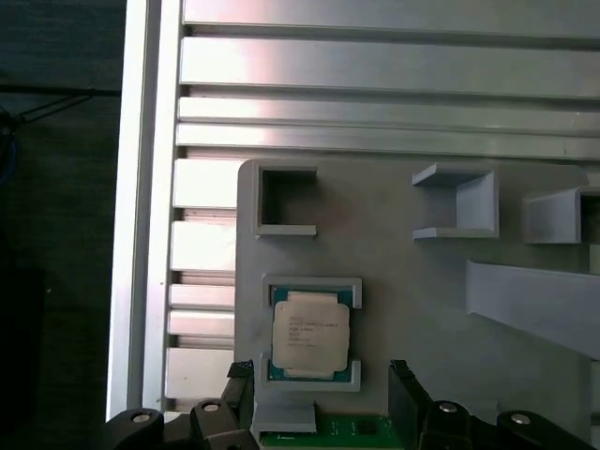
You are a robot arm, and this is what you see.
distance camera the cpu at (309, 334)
Approximately 8.3 inches
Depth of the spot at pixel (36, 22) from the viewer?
Approximately 44.2 inches
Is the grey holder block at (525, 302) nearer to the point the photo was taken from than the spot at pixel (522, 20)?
Yes
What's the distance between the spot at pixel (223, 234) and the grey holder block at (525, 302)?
Approximately 6.6 inches
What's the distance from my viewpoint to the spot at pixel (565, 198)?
Approximately 7.7 inches
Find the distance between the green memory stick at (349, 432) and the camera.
Approximately 8.1 inches
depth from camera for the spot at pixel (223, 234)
Approximately 9.3 inches
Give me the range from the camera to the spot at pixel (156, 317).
Approximately 9.2 inches
